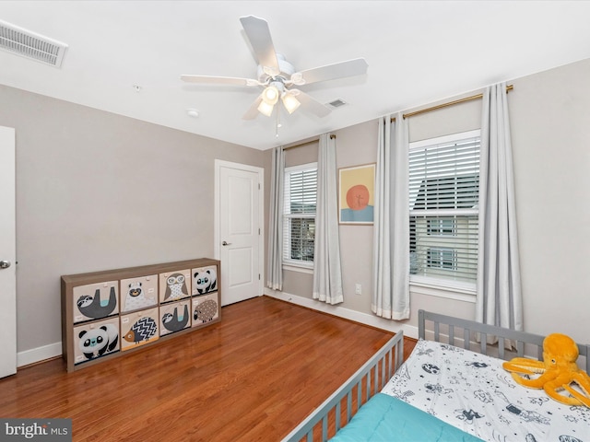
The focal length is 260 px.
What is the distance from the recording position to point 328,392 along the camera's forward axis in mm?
1954

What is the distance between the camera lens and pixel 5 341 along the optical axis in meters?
2.11

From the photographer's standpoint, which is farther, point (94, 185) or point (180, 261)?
point (180, 261)

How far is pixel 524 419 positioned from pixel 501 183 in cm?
173

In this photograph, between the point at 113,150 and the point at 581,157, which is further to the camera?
the point at 113,150

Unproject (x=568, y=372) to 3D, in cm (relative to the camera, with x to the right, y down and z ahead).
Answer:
(154, 85, 144)

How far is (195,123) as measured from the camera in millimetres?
3172

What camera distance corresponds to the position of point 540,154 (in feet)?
6.89

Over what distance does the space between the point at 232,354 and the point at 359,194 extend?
230 centimetres

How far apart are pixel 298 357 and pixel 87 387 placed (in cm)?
173

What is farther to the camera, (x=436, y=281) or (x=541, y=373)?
(x=436, y=281)

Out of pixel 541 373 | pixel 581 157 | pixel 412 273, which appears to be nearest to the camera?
pixel 541 373

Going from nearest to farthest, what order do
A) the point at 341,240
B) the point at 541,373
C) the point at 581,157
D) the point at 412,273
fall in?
the point at 541,373 < the point at 581,157 < the point at 412,273 < the point at 341,240

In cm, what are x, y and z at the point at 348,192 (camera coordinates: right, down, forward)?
(70, -37, 334)

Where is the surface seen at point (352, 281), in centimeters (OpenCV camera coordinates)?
(75, 78, 331)

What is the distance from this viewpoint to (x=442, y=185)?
265cm

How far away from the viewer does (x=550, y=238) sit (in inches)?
81.1

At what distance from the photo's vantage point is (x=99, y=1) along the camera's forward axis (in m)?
1.41

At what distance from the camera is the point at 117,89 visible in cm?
234

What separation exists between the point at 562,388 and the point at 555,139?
181 centimetres

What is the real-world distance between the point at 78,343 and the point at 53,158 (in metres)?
1.74

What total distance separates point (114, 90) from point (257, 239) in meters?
2.71

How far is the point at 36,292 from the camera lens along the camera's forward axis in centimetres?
237
